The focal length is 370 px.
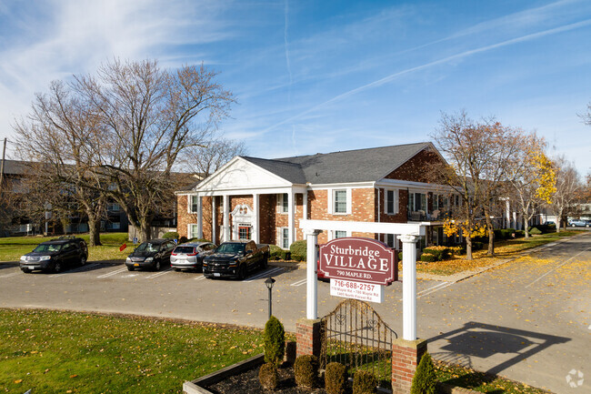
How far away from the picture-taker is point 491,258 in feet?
85.7

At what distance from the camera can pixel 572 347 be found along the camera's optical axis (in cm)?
944

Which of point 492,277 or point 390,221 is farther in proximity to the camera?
point 390,221

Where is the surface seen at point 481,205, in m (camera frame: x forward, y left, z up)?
(24.98, -12.52, -0.55)

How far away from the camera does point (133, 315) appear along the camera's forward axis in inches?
493

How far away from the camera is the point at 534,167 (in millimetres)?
27125

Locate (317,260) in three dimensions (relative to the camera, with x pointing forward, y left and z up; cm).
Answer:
(827, -50, -142)

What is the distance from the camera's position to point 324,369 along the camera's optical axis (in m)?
7.69

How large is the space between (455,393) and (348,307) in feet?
25.1

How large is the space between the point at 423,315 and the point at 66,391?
10.1 meters

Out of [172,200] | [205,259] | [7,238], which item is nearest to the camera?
[205,259]

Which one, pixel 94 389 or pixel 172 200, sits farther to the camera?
pixel 172 200

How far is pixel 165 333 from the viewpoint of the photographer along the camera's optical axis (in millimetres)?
10336

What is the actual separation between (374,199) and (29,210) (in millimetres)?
28677

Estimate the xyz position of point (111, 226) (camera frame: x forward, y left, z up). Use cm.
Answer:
(6531, 3241, -512)

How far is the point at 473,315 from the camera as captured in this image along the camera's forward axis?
12.4 meters

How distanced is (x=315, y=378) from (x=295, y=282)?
10.9 m

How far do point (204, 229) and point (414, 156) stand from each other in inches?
749

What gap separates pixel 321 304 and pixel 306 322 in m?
6.01

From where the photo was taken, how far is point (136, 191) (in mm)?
30219

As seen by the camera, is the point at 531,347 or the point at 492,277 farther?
the point at 492,277

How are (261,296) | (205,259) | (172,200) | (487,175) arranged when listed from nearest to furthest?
1. (261,296)
2. (205,259)
3. (487,175)
4. (172,200)

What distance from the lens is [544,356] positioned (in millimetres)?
8820
